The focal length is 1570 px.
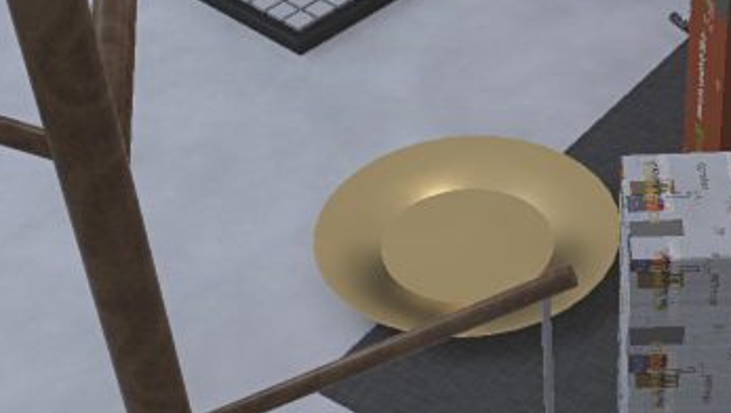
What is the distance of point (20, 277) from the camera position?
3.222ft

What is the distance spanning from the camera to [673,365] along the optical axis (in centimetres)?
70.1

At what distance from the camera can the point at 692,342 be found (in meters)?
0.691

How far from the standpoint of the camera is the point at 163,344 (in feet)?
1.522

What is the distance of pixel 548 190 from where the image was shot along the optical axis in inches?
38.58
